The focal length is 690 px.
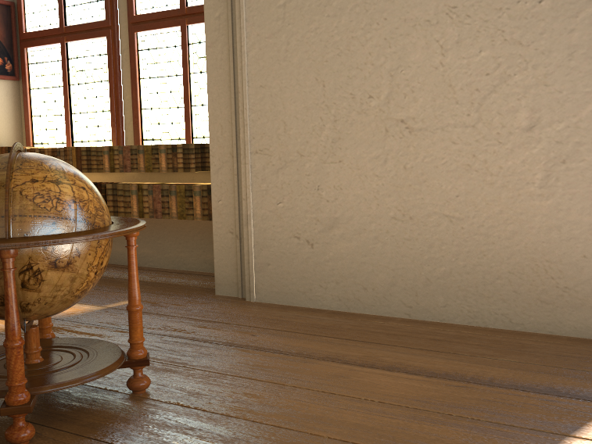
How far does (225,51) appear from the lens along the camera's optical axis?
6.26 metres

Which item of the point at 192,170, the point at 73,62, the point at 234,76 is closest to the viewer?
the point at 234,76

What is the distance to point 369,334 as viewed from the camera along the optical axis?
16.6ft

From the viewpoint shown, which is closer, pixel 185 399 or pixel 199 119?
pixel 185 399

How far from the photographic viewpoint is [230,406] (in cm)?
377

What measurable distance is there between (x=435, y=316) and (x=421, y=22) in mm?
2251

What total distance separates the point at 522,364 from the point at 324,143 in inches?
95.0

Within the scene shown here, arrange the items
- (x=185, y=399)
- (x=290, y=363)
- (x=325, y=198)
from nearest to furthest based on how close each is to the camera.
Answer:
(x=185, y=399) < (x=290, y=363) < (x=325, y=198)

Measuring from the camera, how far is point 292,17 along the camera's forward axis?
5746 mm

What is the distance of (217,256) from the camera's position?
6.56m

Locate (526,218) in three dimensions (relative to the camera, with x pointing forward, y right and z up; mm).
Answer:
(4906, 1650, 25)

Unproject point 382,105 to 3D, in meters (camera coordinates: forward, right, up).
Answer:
(5.40, 0.67, 0.92)

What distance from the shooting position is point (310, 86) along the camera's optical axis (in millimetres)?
5725

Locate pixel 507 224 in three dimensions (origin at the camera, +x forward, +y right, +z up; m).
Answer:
(4.98, 1.53, -0.02)

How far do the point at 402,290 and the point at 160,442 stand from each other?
2.66m

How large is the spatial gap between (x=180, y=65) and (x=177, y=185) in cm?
151

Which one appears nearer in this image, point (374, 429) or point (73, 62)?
point (374, 429)

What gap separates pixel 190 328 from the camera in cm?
540

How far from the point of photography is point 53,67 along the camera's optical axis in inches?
345

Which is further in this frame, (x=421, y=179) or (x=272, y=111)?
(x=272, y=111)

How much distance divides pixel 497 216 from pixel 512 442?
217 centimetres

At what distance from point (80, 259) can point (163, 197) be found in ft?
12.0

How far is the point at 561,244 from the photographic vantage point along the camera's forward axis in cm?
480
